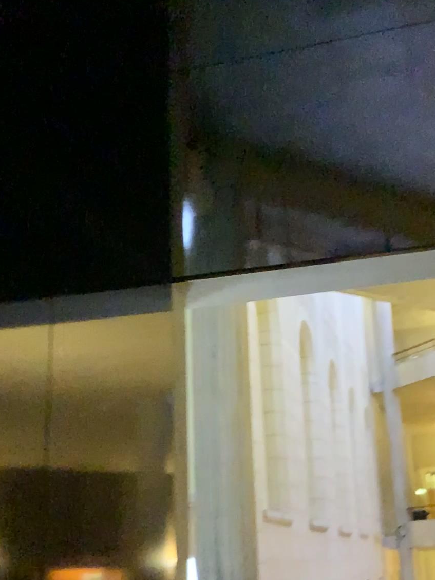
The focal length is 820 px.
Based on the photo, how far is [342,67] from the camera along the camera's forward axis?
1.77 metres

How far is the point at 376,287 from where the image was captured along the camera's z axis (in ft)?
9.96

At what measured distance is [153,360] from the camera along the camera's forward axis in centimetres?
254

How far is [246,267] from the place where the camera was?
3.00 metres

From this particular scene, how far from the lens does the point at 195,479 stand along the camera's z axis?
9.35 feet

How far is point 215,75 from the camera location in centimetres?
183

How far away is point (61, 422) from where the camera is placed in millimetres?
1968

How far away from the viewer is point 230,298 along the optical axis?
9.89 ft

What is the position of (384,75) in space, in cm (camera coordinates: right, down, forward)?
(37, -47, 179)

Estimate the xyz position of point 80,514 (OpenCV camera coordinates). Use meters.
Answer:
(-0.33, 0.55, 1.99)

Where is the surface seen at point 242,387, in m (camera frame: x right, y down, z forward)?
(0.09, 0.36, 3.00)

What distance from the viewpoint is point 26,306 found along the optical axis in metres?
1.87

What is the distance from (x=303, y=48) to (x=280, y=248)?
55.6 inches
